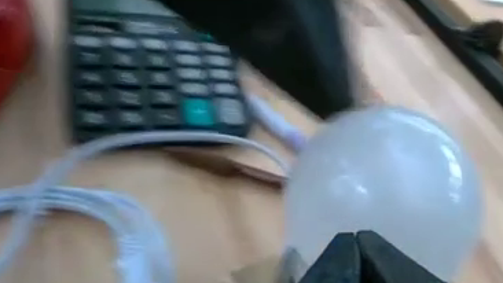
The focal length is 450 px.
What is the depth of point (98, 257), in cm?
23.3
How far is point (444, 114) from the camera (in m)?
0.418
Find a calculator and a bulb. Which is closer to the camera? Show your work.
Calculator: at (150, 68), depth ≈ 31.1 cm
Bulb: at (382, 180), depth ≈ 12.9 cm
Comparison: 12.9 < 31.1
Closer: bulb
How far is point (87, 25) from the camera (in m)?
0.314
